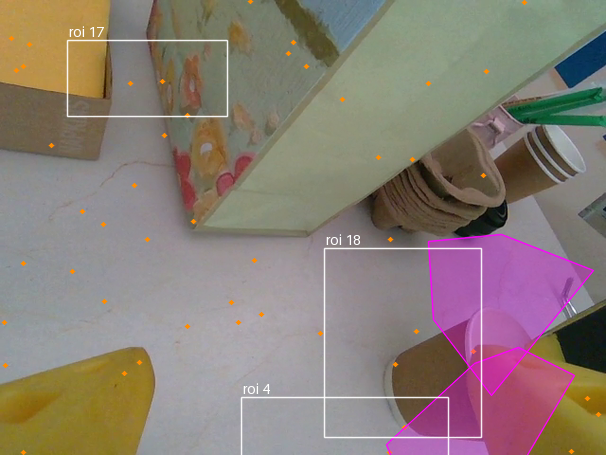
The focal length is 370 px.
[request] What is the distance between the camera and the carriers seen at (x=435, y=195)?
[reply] approx. 32.2 cm
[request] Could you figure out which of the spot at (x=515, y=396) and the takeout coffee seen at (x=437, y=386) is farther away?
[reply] the takeout coffee seen at (x=437, y=386)
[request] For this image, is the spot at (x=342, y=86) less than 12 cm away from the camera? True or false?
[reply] false
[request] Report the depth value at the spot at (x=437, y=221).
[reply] approx. 34.1 cm
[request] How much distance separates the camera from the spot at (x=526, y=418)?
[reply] approx. 7.1 cm
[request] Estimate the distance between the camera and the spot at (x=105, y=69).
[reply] approx. 24.7 cm
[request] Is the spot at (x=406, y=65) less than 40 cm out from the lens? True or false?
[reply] true
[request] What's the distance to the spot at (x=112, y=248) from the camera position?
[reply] approx. 22.9 cm
